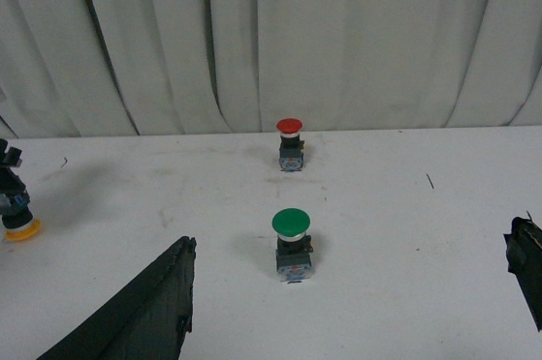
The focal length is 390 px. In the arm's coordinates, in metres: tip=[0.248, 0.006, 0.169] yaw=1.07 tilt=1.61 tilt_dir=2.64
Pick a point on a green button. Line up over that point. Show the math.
Green button: pixel (291, 222)
Going straight down, the gripper lands: below the image
Gap right in the image ≈ -0.028 m
Gap up in the image ≈ 0.225 m
Image right, in the arm's axes = (cos(yaw), sin(yaw)) = (cos(1.07), sin(1.07)) = (0.480, 0.877)
Image up, in the arm's axes = (-sin(yaw), cos(yaw)) = (-0.877, 0.480)
Move = gap right · image right + gap up · image up = -0.028 · (0.480, 0.877) + 0.225 · (-0.877, 0.480) = (-0.211, 0.083) m
New position = tip + move = (0.248, 0.006) + (-0.211, 0.083) = (0.037, 0.089) m
Length of the move = √((-0.211)² + 0.083²) = 0.227 m
Lined up before moving (within 0.02 m)? 0.227 ≥ 0.02, so no
